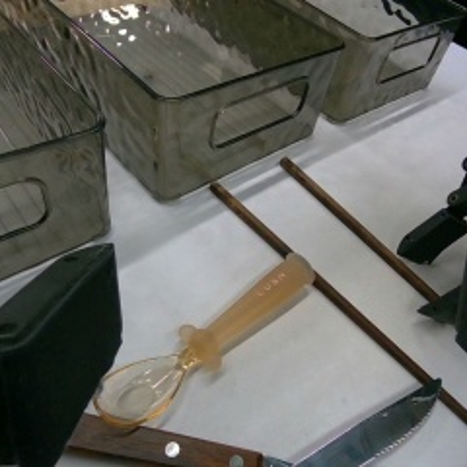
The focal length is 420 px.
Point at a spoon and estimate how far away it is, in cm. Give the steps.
Position in the image: (137, 390)
Edges: (102, 415), (313, 276)
Size in the image = sqrt((313 - 102)^2 + (415 - 276)^2) = 253 px
Physical size: about 12.5 cm
Distance = focal length * physical size / size in the image = 420 * 12.5 / 253 = 20.8 cm
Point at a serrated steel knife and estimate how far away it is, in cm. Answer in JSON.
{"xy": [148, 444], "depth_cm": 17.3}
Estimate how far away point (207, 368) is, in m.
0.204
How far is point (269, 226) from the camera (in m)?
0.272
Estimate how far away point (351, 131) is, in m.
0.359
